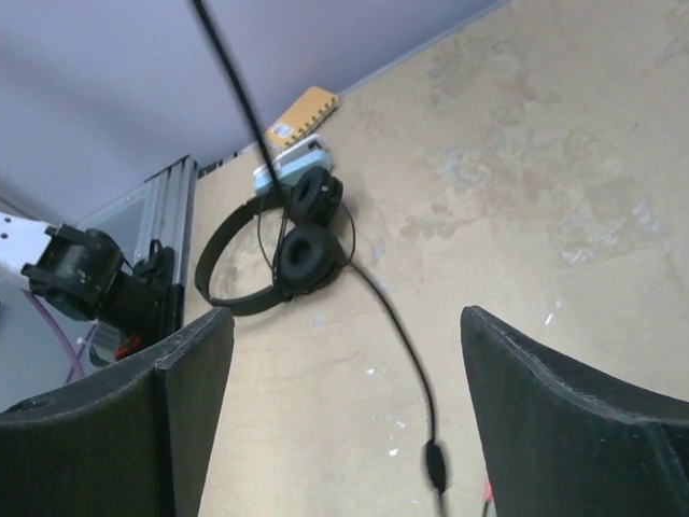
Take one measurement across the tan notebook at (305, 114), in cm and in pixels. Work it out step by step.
Real size ≈ 10.6 cm
Edge pixels: (275, 145), (329, 91)
Apparent size = √((329 - 275)² + (145 - 91)²) = 76 px
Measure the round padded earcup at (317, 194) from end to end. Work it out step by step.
Real size ≈ 6.0 cm
Edge pixels: (302, 225), (328, 172)
Apparent size = √((328 - 302)² + (225 - 172)²) = 59 px
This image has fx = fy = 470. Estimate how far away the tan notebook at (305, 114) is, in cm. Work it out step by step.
Distance = focal length × real size / apparent size = 470 × 10.6 / 76 = 65.6 cm
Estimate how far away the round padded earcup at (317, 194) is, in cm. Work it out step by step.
Distance = focal length × real size / apparent size = 470 × 6.0 / 59 = 47.8 cm
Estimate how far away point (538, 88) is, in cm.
48.3
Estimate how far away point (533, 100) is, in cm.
47.8
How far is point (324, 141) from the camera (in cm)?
61.6
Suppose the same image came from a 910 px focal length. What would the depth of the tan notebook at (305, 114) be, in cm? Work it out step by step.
Distance = focal length × real size / apparent size = 910 × 10.6 / 76 = 126.9 cm
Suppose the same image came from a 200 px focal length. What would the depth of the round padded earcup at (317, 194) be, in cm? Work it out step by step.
Distance = focal length × real size / apparent size = 200 × 6.0 / 59 = 20.3 cm
